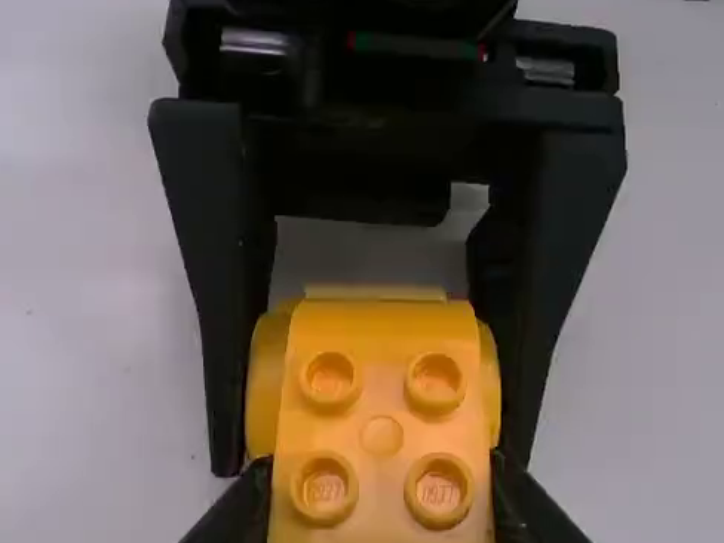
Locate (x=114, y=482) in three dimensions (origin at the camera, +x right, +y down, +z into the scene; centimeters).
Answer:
(-6.0, 5.2, 14.2)

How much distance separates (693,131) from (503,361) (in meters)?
0.16

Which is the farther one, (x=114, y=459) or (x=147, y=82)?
(x=147, y=82)

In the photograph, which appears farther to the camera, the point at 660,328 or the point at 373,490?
the point at 660,328

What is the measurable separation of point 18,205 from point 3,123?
4.4cm

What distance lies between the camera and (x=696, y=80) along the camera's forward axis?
9.77 inches

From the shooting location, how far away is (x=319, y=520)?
0.259 ft

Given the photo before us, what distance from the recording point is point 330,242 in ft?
0.62

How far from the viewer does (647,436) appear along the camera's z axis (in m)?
0.15

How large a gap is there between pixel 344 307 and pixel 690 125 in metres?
0.20

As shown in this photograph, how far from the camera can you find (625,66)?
0.25 meters

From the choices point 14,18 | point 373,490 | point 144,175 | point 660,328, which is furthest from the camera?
point 14,18

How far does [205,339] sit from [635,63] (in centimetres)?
23.1

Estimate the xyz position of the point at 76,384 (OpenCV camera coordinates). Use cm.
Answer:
(-7.6, 3.0, 15.7)

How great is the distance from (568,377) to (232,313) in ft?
0.32

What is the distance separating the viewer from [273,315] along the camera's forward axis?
117 millimetres

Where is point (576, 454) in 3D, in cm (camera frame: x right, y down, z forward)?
(5.6, 4.8, 14.9)

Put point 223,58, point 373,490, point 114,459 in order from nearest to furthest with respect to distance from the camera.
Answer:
point 373,490
point 223,58
point 114,459

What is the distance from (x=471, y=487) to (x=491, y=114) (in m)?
0.07

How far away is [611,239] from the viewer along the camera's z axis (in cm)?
19.3

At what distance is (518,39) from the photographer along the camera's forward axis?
0.12 meters

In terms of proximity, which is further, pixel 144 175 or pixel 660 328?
pixel 144 175

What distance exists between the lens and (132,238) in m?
0.19
